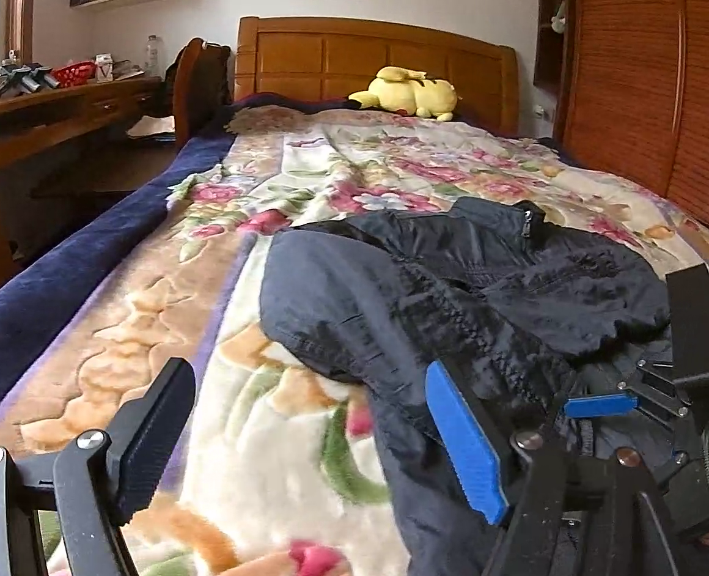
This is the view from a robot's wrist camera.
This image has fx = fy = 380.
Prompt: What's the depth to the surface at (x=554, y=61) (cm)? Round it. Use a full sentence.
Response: The camera depth at the surface at (x=554, y=61) is 152 centimetres.

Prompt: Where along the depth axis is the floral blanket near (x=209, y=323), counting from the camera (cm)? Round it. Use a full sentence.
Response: The depth of the floral blanket near (x=209, y=323) is 33 centimetres.

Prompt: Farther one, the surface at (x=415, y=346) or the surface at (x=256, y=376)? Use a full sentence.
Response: For the surface at (x=415, y=346) versus the surface at (x=256, y=376), the deeper object is the surface at (x=256, y=376).

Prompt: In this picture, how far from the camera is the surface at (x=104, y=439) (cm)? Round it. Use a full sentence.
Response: By my estimate, the surface at (x=104, y=439) is 7 centimetres from the camera.

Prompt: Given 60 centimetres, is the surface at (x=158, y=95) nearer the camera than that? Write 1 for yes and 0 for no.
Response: 0

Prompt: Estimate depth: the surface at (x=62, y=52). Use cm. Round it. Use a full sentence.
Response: The surface at (x=62, y=52) sits 108 centimetres from the camera.

